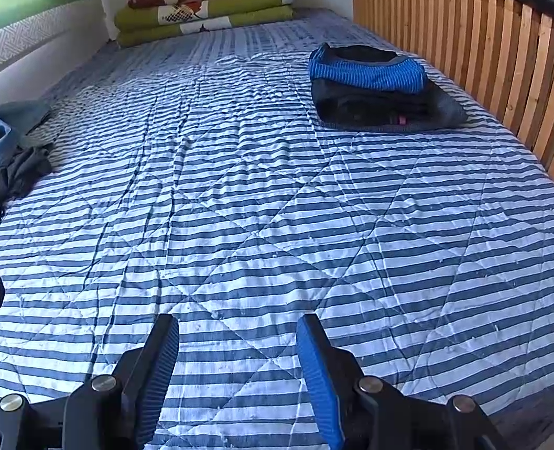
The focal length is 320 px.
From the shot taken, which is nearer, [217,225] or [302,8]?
[217,225]

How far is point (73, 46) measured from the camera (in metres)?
1.183

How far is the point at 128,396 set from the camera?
0.068 m

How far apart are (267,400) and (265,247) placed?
0.525ft

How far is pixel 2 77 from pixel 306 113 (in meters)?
1.041

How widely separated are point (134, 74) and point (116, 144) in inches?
21.55

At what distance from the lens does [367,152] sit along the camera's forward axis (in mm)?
454

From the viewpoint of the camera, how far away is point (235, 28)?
50.70 inches

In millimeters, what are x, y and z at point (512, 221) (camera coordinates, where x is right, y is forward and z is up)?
(310, 341, 8)

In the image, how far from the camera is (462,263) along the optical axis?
0.307 metres

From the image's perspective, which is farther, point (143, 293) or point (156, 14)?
point (156, 14)

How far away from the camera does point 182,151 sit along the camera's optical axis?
1.583 ft

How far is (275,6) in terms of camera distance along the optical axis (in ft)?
4.107

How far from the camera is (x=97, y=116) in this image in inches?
26.04

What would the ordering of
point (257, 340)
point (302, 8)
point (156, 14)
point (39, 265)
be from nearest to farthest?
point (257, 340), point (39, 265), point (156, 14), point (302, 8)

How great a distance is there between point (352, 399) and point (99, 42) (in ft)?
6.838

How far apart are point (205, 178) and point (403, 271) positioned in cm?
28.3

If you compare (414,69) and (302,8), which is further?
(302,8)

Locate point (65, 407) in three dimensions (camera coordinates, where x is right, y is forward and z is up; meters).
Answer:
(-0.050, 0.057, -0.045)

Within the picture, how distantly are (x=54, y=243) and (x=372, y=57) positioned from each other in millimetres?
637

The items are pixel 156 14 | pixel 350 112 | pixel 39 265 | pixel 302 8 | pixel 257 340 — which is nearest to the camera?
pixel 257 340

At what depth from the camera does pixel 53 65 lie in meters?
1.036

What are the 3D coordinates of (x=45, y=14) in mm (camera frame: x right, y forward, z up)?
(-946, 898, 936)
